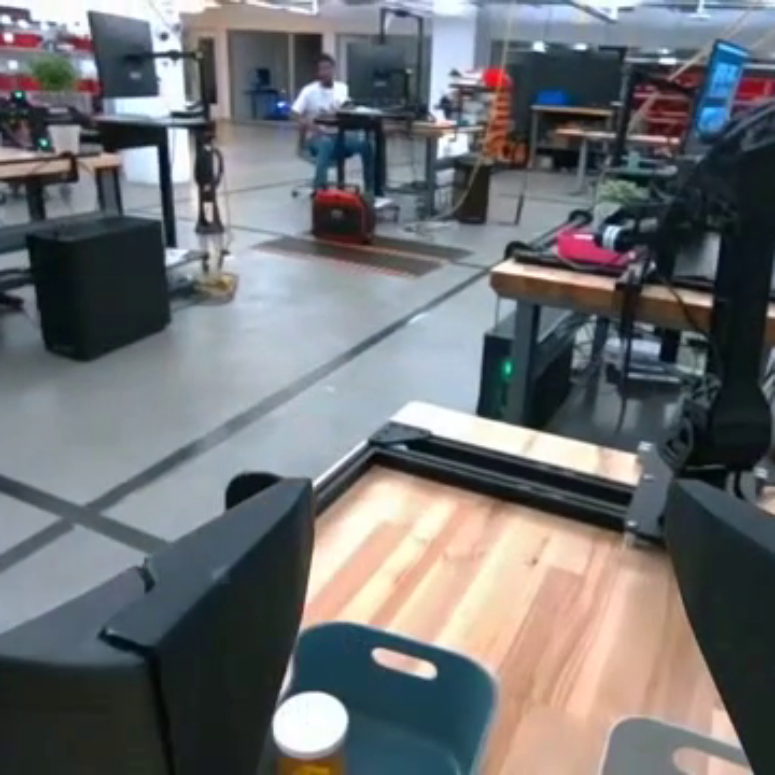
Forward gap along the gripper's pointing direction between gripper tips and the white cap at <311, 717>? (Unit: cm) 23.3 cm or so.
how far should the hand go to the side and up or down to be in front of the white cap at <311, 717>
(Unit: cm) 9.0 cm to the left and 27.5 cm down.
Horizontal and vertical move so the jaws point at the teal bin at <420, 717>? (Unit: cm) 2.6 cm to the left and 33.1 cm down to line up with the teal bin at <420, 717>.
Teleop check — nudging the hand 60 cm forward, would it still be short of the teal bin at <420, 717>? Nope.
